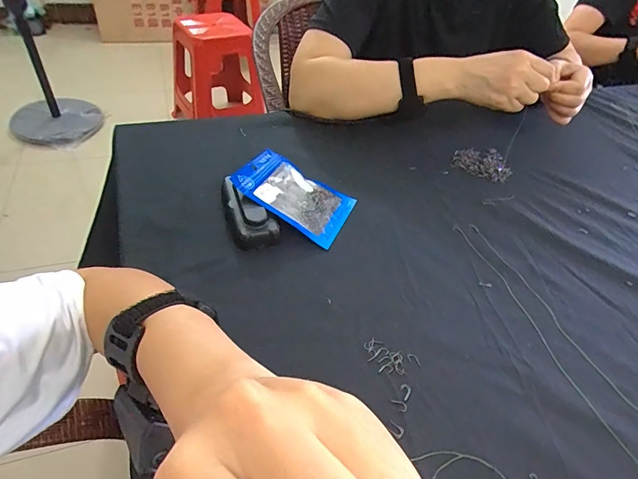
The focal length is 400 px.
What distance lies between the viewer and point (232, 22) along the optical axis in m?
2.073

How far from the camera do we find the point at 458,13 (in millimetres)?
687

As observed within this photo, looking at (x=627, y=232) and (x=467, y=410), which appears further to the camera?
(x=627, y=232)

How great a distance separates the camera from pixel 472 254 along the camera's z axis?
1.492ft

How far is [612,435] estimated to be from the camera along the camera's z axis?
326mm

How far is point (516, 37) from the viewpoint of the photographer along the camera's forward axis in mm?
735

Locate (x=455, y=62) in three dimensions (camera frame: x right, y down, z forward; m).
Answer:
(0.180, -0.233, 0.526)

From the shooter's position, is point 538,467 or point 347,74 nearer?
point 538,467

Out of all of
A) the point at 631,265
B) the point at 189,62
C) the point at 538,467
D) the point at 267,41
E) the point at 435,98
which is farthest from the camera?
the point at 189,62

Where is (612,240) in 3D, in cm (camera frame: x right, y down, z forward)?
(36.9, 0.2, 50.3)

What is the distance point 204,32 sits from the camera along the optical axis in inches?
81.60

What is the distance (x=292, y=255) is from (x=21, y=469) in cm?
96.7

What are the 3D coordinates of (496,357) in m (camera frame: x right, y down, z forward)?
(0.160, 0.107, 0.362)

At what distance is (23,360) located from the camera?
0.238 meters

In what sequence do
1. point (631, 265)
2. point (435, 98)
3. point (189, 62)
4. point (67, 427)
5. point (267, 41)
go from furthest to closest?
point (189, 62) → point (267, 41) → point (435, 98) → point (631, 265) → point (67, 427)

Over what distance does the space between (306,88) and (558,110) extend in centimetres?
37.0

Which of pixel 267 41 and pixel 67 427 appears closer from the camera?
pixel 67 427

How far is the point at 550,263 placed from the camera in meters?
0.463

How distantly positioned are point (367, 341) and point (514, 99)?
0.382m

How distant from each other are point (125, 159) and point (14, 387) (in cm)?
42.4

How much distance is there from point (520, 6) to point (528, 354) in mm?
641

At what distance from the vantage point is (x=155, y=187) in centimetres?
64.9

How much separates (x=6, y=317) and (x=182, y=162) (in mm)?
423
